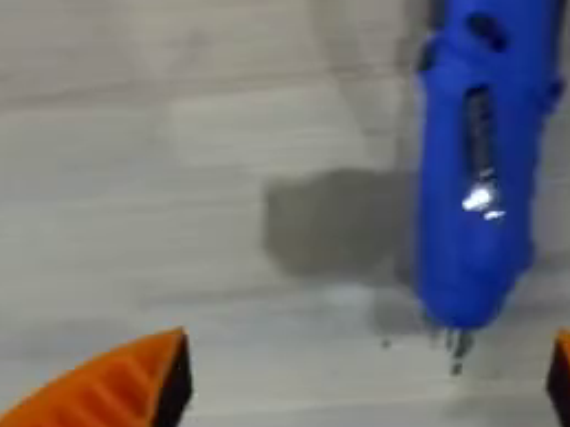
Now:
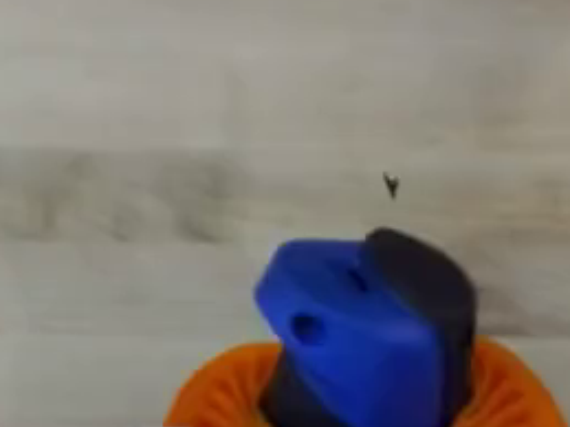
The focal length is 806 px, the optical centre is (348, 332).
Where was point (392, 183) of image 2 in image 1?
out of view
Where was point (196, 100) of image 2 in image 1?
out of view
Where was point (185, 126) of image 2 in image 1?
out of view
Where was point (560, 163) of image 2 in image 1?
out of view
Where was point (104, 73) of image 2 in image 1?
out of view
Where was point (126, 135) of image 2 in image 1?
out of view
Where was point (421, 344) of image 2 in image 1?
out of view
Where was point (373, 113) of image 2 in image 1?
out of view
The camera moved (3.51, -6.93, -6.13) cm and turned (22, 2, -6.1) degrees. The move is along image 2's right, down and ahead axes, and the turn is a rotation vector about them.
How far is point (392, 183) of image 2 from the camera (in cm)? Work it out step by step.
In image 1: out of view, so can't triangulate
Depth by eye ≈ 41.6 cm
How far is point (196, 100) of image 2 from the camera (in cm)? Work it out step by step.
In image 1: out of view, so can't triangulate
Depth by eye ≈ 42.0 cm
